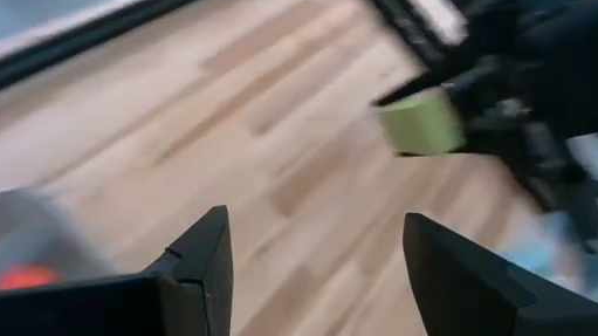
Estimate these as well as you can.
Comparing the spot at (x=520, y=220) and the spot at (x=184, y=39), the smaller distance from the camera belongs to the spot at (x=184, y=39).
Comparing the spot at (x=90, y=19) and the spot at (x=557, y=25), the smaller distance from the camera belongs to the spot at (x=557, y=25).
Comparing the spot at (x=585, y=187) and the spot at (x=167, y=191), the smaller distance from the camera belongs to the spot at (x=585, y=187).
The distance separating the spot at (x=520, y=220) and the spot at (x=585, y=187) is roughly 48 cm.
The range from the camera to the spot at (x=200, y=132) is 43 cm.
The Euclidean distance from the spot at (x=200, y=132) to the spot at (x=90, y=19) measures 16 cm.
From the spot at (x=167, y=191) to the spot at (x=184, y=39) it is 19 cm.
